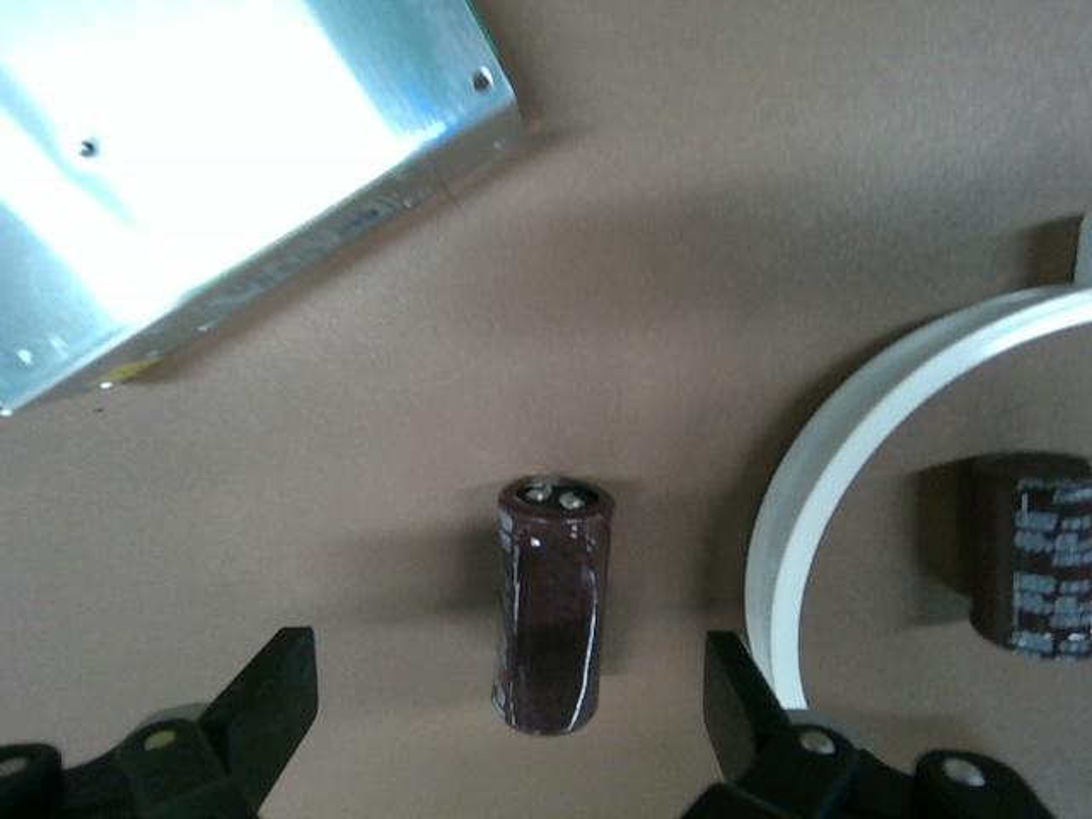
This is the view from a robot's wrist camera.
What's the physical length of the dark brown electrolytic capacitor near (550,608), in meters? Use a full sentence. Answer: Taking its longest dimension, the dark brown electrolytic capacitor near (550,608) measures about 0.067m.
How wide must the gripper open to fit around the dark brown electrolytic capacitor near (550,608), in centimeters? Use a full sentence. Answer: The estimated width of the dark brown electrolytic capacitor near (550,608) is 2.6cm.
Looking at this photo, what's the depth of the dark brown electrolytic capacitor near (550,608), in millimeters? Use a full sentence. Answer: The dark brown electrolytic capacitor near (550,608) lies at roughly 165mm from the camera.
